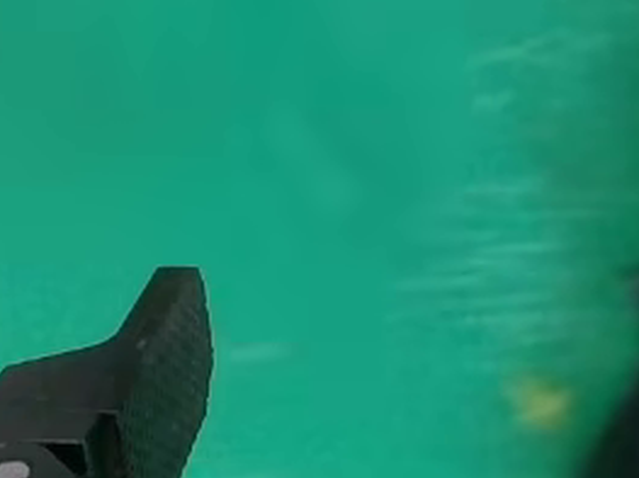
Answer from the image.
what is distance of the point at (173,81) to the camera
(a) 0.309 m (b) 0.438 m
(a) 0.309 m
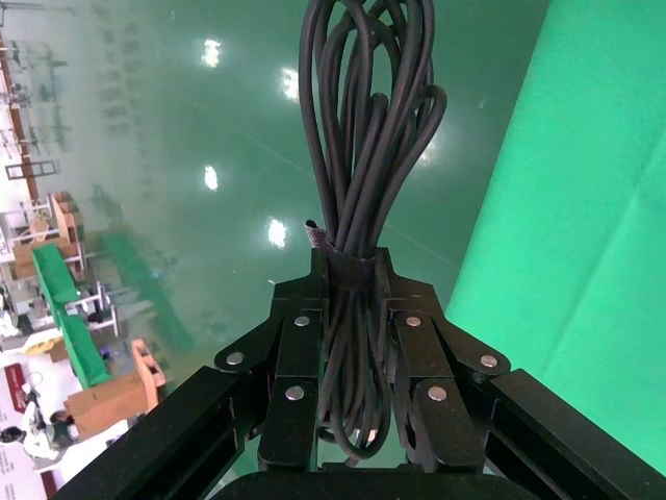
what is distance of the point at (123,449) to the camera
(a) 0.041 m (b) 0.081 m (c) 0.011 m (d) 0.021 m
(b) 0.081 m
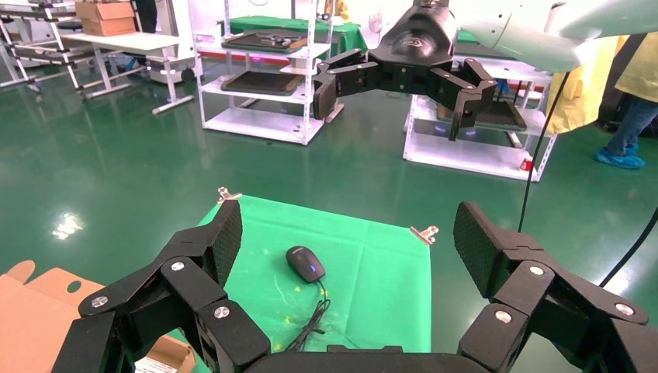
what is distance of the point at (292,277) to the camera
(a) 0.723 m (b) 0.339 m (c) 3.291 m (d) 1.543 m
(a) 0.723 m
